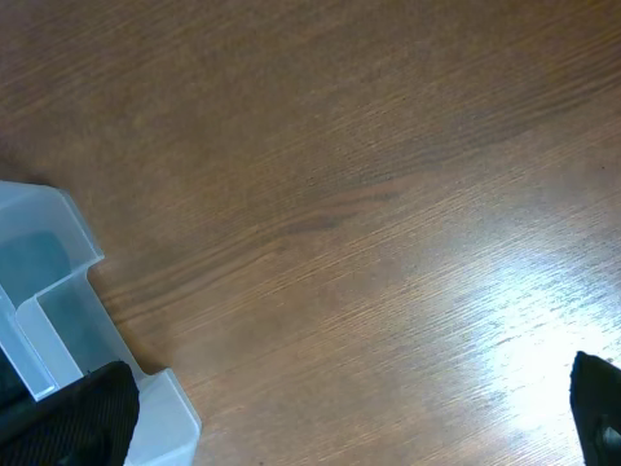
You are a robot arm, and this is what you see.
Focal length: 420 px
The real-world distance between point column 567, row 443 and point column 555, row 64 is approximately 32.0 centimeters.
Point column 511, row 155 lies at roughly 32.1 centimeters from the camera.
The 3D distance between point column 26, row 190 and point column 478, row 387 comes to 38.1 centimeters.
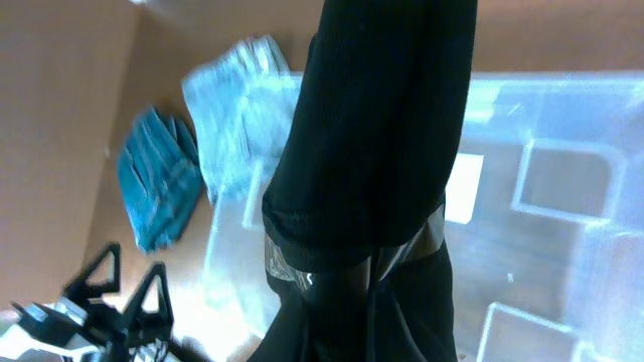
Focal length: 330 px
The real-world distance between point column 602, row 267 and point column 18, row 27 is approximately 107.6 centimeters.
Point column 484, row 158 lies at roughly 35.7 centimeters from the camera.
The 3D distance between point column 27, row 210 and point column 542, row 73 comes to 104.6 centimeters.
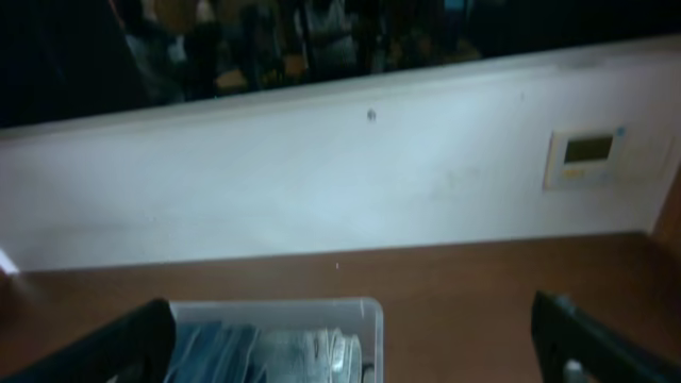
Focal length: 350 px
The real-world distance between point column 535, row 199 and point column 618, row 239 is approximately 20.8 centimeters.
Point column 230, row 61 lies at roughly 66.7 centimeters from the camera.
The 3D distance between point column 230, row 61 and point column 349, row 351 comes to 55.9 centimeters.
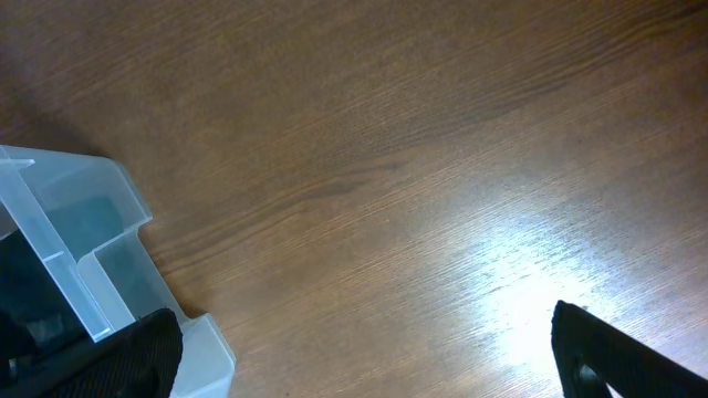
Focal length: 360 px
The real-world distance between point column 363, row 237 and point column 563, row 245 is approximately 19.6 centimeters.
Point column 631, row 159 lies at roughly 33.8 centimeters from the camera.
The 3D distance between point column 539, row 86 and point column 134, row 61 comes to 36.1 centimeters.
